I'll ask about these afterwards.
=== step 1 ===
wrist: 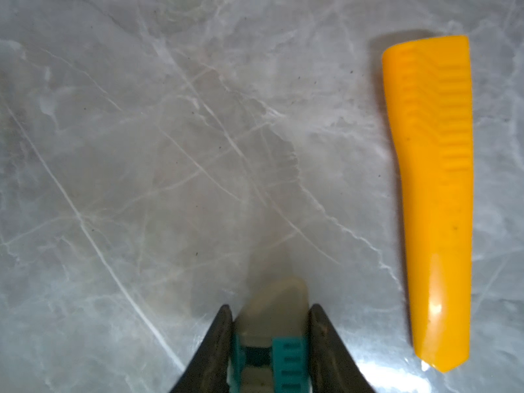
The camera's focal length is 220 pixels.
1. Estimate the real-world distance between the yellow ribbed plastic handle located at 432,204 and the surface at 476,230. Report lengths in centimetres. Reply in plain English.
The actual distance between the yellow ribbed plastic handle located at 432,204 and the surface at 476,230 is close to 3.3 centimetres.
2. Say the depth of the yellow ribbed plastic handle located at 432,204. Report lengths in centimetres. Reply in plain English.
The yellow ribbed plastic handle located at 432,204 sits 9.4 centimetres from the camera.
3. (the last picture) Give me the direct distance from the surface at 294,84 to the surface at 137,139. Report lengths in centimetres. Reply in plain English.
The surface at 294,84 and the surface at 137,139 are 9.0 centimetres apart.
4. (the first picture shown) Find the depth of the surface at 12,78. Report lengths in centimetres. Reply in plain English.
Measured from the camera, the surface at 12,78 is 13.4 centimetres away.
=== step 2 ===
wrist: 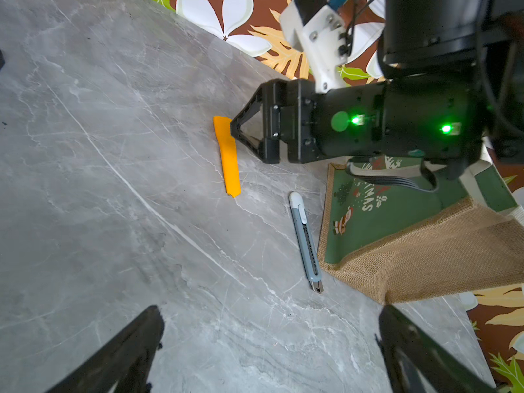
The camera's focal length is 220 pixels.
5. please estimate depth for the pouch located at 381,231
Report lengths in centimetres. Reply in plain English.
From the viewpoint of this photo, the pouch located at 381,231 is 29.9 centimetres away.
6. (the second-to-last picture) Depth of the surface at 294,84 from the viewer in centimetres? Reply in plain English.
The surface at 294,84 appears at a camera distance of 11.4 centimetres.
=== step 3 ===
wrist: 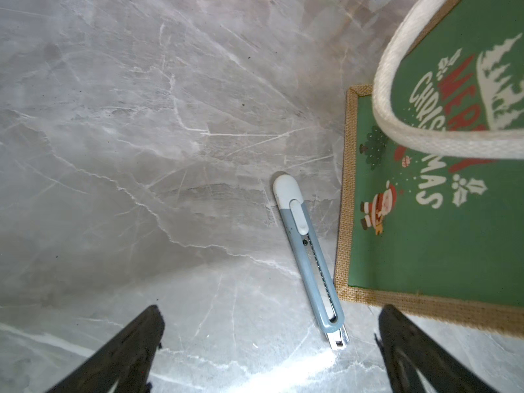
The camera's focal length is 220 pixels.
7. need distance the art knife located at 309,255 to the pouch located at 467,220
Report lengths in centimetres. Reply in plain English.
The segment joining the art knife located at 309,255 and the pouch located at 467,220 has a length of 12.5 centimetres.
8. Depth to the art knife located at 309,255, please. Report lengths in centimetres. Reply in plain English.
The estimated depth of the art knife located at 309,255 from the camera is 21.8 centimetres.
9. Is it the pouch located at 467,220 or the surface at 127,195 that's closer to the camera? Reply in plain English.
Of the surface at 127,195 and the pouch located at 467,220, the one nearer the lens is the pouch located at 467,220.
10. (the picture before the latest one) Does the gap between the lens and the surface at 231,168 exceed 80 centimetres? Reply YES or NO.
NO.
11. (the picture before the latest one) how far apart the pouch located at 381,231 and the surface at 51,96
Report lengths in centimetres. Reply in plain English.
From the pouch located at 381,231 to the surface at 51,96 it is 45.2 centimetres.
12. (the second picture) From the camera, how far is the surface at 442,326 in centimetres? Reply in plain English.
The z-distance from the camera to the surface at 442,326 is 48.4 centimetres.
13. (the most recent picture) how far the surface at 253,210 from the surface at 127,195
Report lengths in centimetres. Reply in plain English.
The surface at 253,210 and the surface at 127,195 sit about 11.3 centimetres from each other.
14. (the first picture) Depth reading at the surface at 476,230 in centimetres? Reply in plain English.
Relative to the camera, the surface at 476,230 sits at a depth of 10.3 centimetres.
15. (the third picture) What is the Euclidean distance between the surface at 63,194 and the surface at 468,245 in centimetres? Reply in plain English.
distance from the surface at 63,194 to the surface at 468,245 is roughly 28.9 centimetres
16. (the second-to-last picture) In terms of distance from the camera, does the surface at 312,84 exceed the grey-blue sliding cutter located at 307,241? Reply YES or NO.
NO.
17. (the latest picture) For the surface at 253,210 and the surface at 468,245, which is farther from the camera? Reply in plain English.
Of the surface at 253,210 and the surface at 468,245, the more distant from the viewpoint is the surface at 253,210.
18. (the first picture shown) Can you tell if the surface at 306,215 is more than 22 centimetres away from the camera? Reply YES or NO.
NO.
